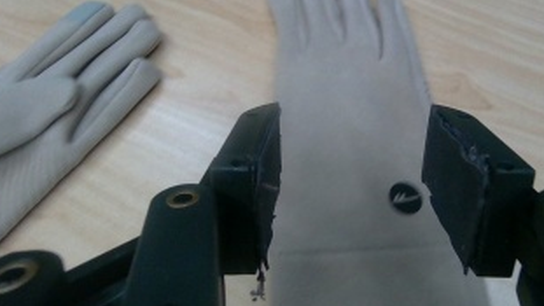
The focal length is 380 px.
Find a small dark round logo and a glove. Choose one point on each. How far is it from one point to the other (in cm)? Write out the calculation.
Small dark round logo: at (404, 198), depth ≈ 16.2 cm
Glove: at (28, 118), depth ≈ 16.7 cm
Offset in the image plane ≈ 16.9 cm
Depth offset = 16.7 - 16.2 = 0.5 cm
Total distance = √(offset in the image plane² + depth offset²) = √(16.9² + 0.5²) = 16.9 cm
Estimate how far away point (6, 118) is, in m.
0.164
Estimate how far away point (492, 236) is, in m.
0.075
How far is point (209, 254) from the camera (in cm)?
5.6
